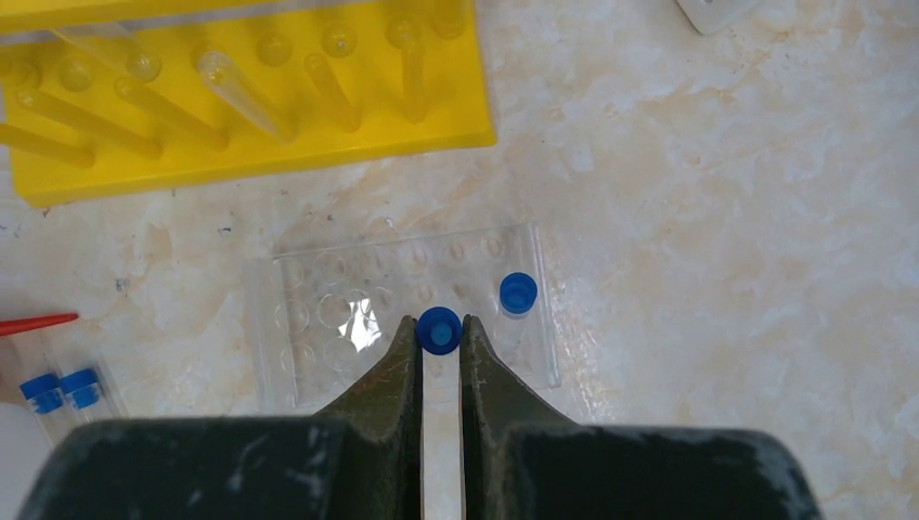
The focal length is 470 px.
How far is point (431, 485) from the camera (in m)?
0.238
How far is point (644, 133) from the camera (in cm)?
24.6
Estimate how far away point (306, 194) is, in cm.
24.0
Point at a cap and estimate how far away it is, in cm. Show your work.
Pixel: (438, 329)
Edge pixels: (416, 330), (461, 330)
Span in pixels = 461 − 416 = 45 px
Actual span ≈ 1.3 cm
Distance = focal length × actual span / span in pixels = 470 × 1.3 / 45 = 13.6 cm
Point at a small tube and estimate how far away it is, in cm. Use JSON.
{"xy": [132, 91], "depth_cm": 16.9}
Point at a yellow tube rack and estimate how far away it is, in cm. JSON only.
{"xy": [365, 76], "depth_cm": 22.9}
